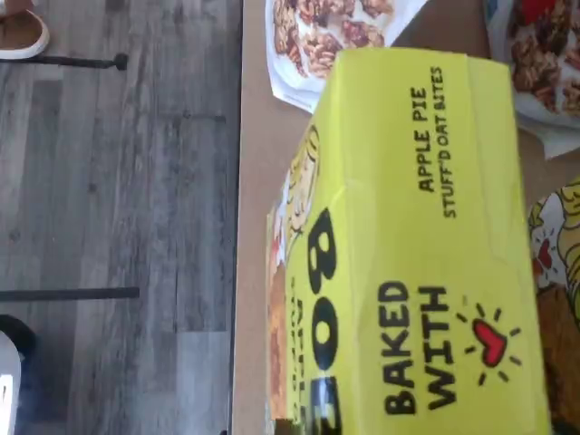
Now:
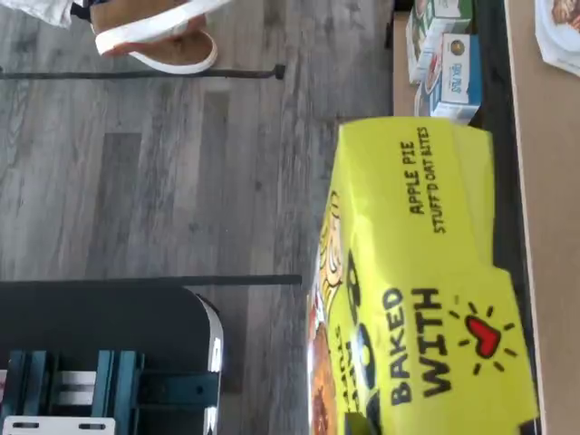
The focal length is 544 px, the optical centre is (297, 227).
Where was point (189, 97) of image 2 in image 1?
[15, 86]
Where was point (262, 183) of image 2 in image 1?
[97, 186]
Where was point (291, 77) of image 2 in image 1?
[134, 68]
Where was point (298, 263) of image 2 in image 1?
[137, 274]
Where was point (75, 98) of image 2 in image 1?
out of view
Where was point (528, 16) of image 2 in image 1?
[263, 38]
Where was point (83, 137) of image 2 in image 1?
out of view
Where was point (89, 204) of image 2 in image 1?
out of view
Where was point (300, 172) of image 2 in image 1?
[141, 174]
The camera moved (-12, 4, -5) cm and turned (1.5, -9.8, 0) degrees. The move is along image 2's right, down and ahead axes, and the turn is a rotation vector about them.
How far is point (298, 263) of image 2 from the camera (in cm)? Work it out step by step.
Match in image 1: (137, 274)
Lens distortion: small
With the camera's turn undone = (137, 274) rotated by (-1.5, 9.8, 0) degrees = (234, 287)
Shift in x = 234 - 298 = -64 px
Pixels from centre = 234 - 297 = -63 px
Depth = (focal length × move right - pixels from centre × move ahead) / shift = (544 × (-12) - (-63) × (-5)) / (-64) = (-6528 - 315) / (-64) = -6843 / (-64) = 106.9 cm
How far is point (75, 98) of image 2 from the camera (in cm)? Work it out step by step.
Match in image 1: out of view, so can't triangulate
Estimated depth ≈ 121.6 cm
